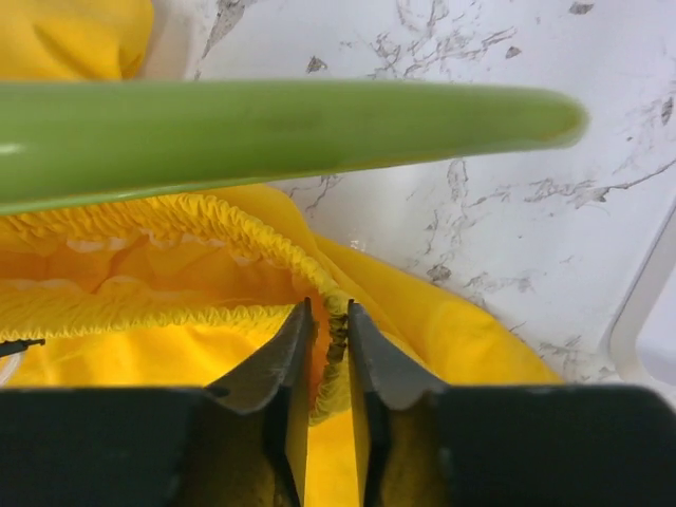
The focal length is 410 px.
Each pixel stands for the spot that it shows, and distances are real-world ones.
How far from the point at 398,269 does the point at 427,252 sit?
1.8 centimetres

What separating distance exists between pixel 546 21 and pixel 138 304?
0.799 feet

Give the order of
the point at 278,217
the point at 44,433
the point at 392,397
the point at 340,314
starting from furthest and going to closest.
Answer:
the point at 278,217 → the point at 340,314 → the point at 392,397 → the point at 44,433

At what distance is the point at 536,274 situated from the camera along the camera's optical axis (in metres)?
0.234

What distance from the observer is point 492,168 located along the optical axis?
0.730 ft

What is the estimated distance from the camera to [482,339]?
0.220 m

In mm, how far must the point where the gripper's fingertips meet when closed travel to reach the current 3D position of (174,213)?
78

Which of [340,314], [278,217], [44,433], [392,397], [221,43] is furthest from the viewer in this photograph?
[221,43]

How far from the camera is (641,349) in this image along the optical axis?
22.2cm

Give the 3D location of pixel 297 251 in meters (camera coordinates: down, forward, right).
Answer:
(-0.001, 0.153, -0.014)

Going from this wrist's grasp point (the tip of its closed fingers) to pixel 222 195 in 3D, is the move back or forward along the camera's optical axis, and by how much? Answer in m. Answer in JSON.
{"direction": "forward", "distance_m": 0.021}

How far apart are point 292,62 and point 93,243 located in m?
0.129

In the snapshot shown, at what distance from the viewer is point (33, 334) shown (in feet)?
0.511

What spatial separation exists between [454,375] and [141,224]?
0.559 feet

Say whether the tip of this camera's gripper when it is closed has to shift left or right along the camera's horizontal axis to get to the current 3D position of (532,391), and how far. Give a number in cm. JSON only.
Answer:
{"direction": "right", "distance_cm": 1.9}

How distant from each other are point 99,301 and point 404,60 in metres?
0.185

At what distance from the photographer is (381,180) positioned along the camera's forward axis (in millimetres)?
220

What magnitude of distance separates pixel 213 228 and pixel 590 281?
0.688 ft

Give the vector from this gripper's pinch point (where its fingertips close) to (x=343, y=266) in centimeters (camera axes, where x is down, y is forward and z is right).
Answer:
(-1.4, 6.5, 0.6)

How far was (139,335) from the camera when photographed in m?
0.212

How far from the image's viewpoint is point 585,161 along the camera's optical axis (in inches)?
8.85

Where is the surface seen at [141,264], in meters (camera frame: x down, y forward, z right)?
(0.005, 0.190, -0.090)

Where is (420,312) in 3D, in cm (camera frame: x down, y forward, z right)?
(3.0, 21.6, 4.4)

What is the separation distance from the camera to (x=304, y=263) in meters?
0.150

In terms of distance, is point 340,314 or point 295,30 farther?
point 295,30

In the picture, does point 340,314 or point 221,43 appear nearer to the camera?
point 340,314
